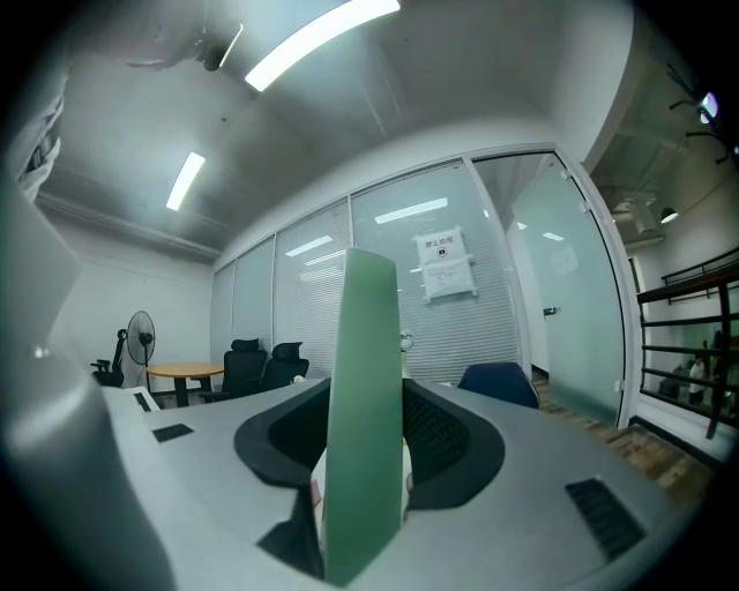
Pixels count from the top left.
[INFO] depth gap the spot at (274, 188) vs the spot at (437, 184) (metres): 1.03
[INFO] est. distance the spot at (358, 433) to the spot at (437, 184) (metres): 1.64
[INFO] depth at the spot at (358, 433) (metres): 0.08
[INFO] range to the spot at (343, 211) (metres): 1.62
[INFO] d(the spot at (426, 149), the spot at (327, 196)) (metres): 1.13
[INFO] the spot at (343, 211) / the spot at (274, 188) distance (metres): 1.61
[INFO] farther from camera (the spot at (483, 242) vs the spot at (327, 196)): spot at (327, 196)
